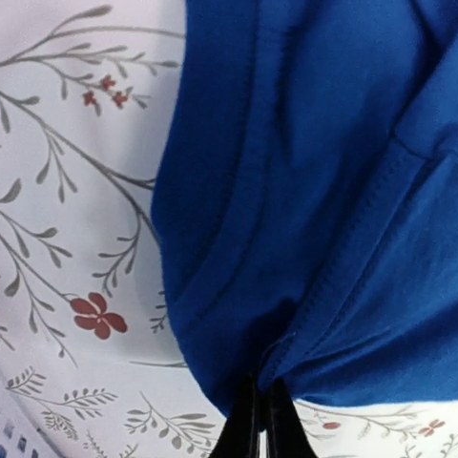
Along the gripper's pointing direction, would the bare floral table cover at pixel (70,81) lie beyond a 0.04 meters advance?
no
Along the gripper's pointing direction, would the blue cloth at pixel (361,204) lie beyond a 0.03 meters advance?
no
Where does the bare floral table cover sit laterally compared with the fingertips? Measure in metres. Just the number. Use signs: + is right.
-0.051
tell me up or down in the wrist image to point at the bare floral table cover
up
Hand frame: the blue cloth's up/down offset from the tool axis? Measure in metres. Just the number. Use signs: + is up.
0.055
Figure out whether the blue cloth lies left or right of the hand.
right
